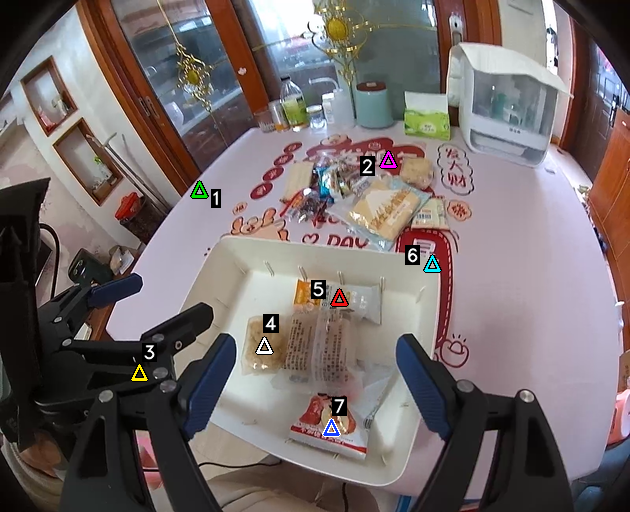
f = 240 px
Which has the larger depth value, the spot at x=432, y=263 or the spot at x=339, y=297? The spot at x=339, y=297.
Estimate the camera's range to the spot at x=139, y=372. 7.9 centimetres.
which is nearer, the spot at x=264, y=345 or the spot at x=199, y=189 The spot at x=264, y=345.
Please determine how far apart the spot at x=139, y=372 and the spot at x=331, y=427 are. 20.5 centimetres.
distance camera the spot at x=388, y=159 50.2 centimetres.
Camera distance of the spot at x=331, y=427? 21.5 centimetres.
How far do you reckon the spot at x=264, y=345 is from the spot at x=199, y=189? 55.5 centimetres.
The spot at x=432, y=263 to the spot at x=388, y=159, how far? 36.2 centimetres.
